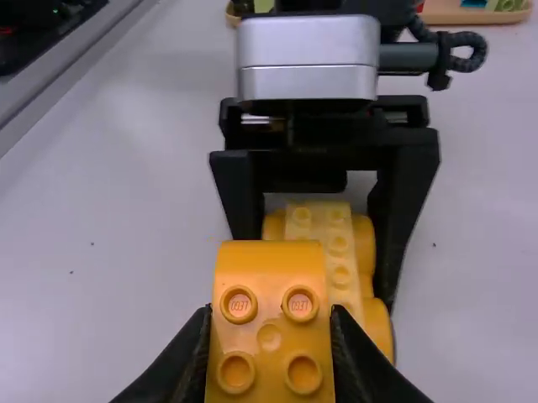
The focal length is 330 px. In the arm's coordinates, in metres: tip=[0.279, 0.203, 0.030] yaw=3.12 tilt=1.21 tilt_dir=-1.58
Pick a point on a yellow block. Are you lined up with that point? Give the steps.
Yellow block: at (269, 337)
Spot straight below the gripper: (272, 326)
Offset right in the image ≈ 0.000 m
Offset up in the image ≈ -0.006 m
Image right, in the arm's axes = (cos(yaw), sin(yaw)) = (cos(3.12), sin(3.12)) = (-1.000, 0.022)
Image up, in the arm's axes = (-sin(yaw), cos(yaw)) = (-0.022, -1.000)
Move = offset right × image right + offset up × image up = 0.000 × (-1.000, 0.022) + (-0.006) × (-0.022, -1.000) = (0.000, 0.006) m
New position = tip + move = (0.279, 0.203) + (0.000, 0.006) = (0.279, 0.209) m
Length of the move = √(0.000² + 0.006²) = 0.006 m
Lined up (within 0.02 m)? 0.006 < 0.02, so yes
